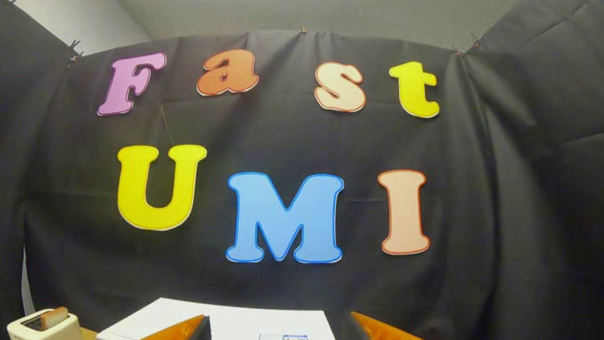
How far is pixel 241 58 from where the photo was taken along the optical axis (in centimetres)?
100.0

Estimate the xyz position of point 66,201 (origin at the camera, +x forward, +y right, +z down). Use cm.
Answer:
(74.5, -83.2, 9.2)

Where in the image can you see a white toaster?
[45, 336]

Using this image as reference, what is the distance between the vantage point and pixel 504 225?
27.17 inches

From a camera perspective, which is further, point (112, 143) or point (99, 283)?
point (112, 143)

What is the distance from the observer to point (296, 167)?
856 millimetres

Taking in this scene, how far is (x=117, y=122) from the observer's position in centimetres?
87.3

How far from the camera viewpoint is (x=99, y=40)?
4.952ft

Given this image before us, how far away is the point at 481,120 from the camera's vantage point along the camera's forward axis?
2.882ft

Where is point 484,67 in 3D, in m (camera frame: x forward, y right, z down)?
(0.908, 0.744, -0.511)

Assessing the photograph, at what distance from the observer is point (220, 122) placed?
895mm

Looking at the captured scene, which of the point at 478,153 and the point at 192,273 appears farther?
the point at 478,153

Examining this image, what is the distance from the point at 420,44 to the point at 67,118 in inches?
61.90

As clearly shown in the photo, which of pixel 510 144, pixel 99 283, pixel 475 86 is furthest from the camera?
pixel 475 86

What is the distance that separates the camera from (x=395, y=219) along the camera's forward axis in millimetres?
814

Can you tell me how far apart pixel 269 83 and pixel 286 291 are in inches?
30.81

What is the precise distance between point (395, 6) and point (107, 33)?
2310 mm

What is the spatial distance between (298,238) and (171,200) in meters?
0.406
